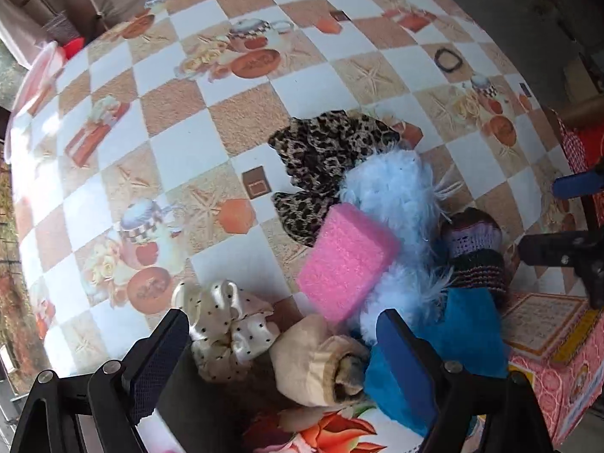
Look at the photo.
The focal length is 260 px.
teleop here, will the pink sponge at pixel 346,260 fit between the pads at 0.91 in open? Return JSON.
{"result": false}

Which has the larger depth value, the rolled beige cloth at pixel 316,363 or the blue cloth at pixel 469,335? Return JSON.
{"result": "rolled beige cloth"}

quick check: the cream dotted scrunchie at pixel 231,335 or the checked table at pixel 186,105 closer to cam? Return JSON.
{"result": "cream dotted scrunchie"}

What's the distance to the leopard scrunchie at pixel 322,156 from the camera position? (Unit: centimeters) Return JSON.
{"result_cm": 17.2}

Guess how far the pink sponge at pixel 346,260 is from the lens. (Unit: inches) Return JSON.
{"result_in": 5.9}

